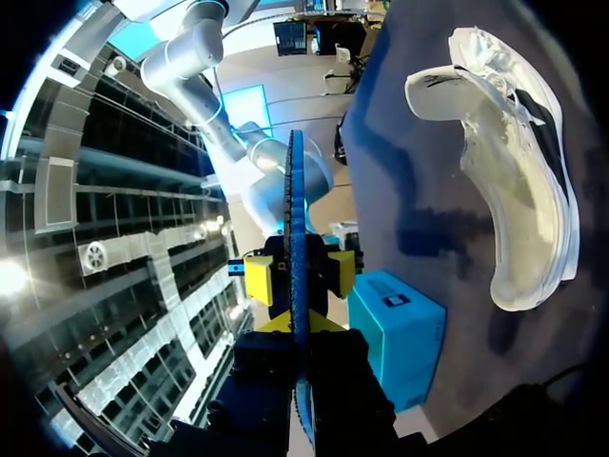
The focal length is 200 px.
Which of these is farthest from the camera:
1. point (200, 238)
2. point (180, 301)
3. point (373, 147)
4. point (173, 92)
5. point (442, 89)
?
point (200, 238)

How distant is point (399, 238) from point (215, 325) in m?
5.69

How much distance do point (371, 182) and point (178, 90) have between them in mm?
642

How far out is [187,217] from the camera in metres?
4.64

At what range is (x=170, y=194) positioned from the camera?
412.5cm

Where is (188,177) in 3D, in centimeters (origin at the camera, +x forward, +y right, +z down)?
(456.1, -300.0, -147.4)

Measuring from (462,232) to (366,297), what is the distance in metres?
0.28

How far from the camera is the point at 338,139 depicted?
163.2cm

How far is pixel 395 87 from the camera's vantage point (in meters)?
0.33

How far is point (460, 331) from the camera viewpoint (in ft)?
0.80

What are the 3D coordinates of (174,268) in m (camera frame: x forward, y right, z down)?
(3.949, -2.971, 0.800)

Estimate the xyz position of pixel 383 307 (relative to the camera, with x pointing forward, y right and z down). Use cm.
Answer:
(38.0, 16.9, 15.7)

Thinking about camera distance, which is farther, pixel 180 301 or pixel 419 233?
pixel 180 301

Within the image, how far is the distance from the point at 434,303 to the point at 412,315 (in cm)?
6.7

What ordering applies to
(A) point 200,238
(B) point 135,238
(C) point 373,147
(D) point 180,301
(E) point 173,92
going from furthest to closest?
(A) point 200,238, (D) point 180,301, (B) point 135,238, (C) point 373,147, (E) point 173,92

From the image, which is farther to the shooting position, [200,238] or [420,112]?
[200,238]

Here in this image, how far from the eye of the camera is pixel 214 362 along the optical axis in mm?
4298

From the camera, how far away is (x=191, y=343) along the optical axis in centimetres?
379.6

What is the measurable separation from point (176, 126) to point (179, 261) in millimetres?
3594

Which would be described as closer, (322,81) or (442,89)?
(442,89)

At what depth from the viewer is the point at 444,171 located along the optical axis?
26.8cm

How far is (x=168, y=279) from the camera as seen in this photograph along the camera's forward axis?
3.70m

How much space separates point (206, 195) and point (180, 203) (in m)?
1.14
